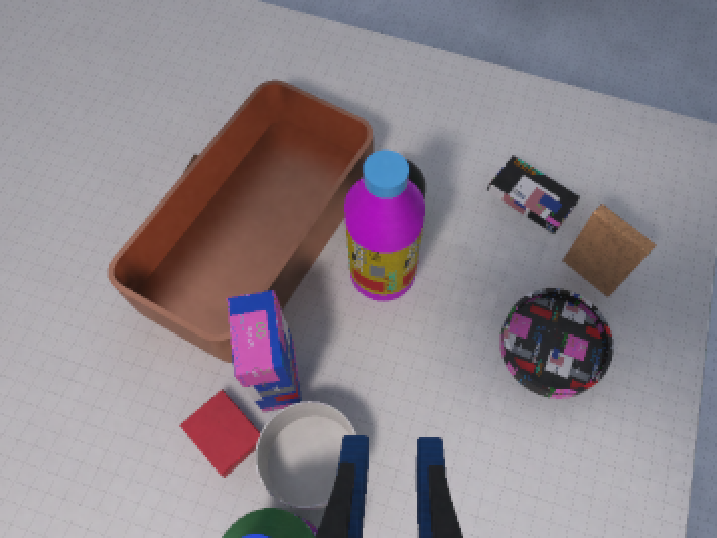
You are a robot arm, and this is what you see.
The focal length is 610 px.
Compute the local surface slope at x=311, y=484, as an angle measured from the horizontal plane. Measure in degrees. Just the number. 0
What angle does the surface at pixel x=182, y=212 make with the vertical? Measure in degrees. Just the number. 0
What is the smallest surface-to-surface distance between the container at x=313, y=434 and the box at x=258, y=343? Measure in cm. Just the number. 0.9
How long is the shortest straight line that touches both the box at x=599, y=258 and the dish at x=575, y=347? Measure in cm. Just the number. 2.4
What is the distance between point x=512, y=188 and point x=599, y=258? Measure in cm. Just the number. 11.0
